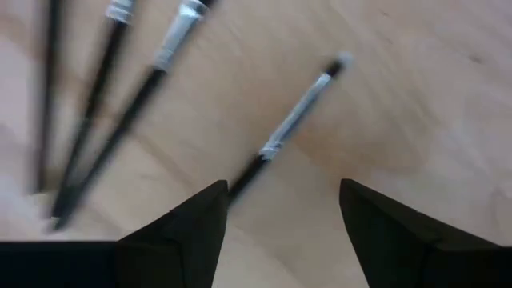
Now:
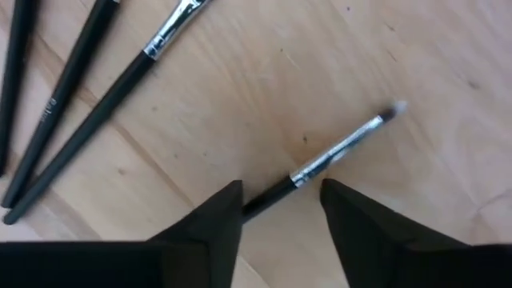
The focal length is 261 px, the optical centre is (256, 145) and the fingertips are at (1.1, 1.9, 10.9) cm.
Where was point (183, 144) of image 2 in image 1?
[195, 143]
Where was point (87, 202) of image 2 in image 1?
[120, 205]
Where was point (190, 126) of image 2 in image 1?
[199, 126]
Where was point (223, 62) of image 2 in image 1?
[227, 67]
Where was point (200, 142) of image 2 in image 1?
[212, 141]
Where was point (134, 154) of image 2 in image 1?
[154, 159]
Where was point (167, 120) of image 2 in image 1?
[180, 124]
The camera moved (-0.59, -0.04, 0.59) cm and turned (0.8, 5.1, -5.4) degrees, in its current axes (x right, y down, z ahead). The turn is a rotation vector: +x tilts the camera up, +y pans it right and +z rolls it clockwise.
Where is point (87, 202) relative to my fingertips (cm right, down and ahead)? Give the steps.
Same point in image 1: (120, 205)
Lens distortion: small
Corrected for the turn = (120, 205) rotated by (-0.8, -5.1, 5.4) degrees = (83, 197)
Shift in y = 197 - 202 = -5 px, too small to triangulate
Estimated depth: about 11.3 cm
Right of the camera = (x - centre x) * depth / focal length = (87 - 256) * 11.3 / 261 = -7.3 cm
Down from the camera = (y - centre y) * depth / focal length = (202 - 145) * 11.3 / 261 = 2.5 cm
Offset = (right, down, depth) - fingertips = (-7.3, 2.5, 11.3) - (1.1, 1.9, 10.9) = (-8.4, 0.6, 0.4) cm
If I closed now, would that point be between the fingertips? no
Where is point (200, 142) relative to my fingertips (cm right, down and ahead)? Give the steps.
Same point in image 1: (212, 141)
Lens distortion: small
Corrected for the turn = (212, 141) rotated by (-0.8, -5.1, 5.4) degrees = (188, 139)
Shift in x = 188 - 200 = -12 px
Pixels from centre = 188 - 256 = -68 px
Depth = (focal length * move right - pixels from centre * move ahead) / shift = (261 * (-0.59) - (-68) * 0.59) / (-12) = (-153.99 - (-40.12)) / (-12) = -113.87 / (-12) = 9.5 cm
Right of the camera = (x - centre x) * depth / focal length = (200 - 256) * 9.5 / 261 = -2.0 cm
Down from the camera = (y - centre y) * depth / focal length = (142 - 145) * 9.5 / 261 = -0.1 cm
Offset = (right, down, depth) - fingertips = (-2.0, -0.1, 9.5) - (1.1, 1.9, 10.9) = (-3.1, -2.0, -1.4) cm
If I closed now, would that point be between the fingertips? no
